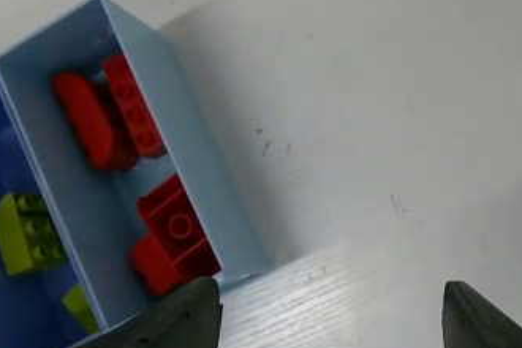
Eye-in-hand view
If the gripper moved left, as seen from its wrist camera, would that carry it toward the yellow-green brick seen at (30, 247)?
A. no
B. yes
B
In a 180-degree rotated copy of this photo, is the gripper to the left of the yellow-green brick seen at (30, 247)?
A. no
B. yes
B
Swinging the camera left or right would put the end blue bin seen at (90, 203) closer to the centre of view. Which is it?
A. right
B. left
B
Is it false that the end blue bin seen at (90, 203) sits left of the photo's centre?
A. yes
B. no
B
